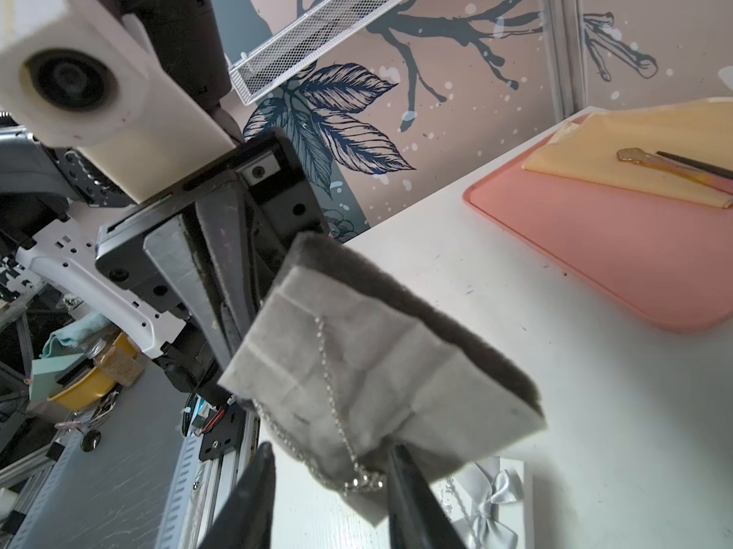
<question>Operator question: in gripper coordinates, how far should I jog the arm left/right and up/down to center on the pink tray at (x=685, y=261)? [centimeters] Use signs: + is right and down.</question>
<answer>(35.8, 5.3)</answer>
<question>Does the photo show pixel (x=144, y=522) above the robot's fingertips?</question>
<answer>no</answer>
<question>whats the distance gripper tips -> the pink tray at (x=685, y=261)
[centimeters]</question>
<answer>43.6</answer>
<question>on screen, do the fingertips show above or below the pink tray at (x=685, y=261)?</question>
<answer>below</answer>
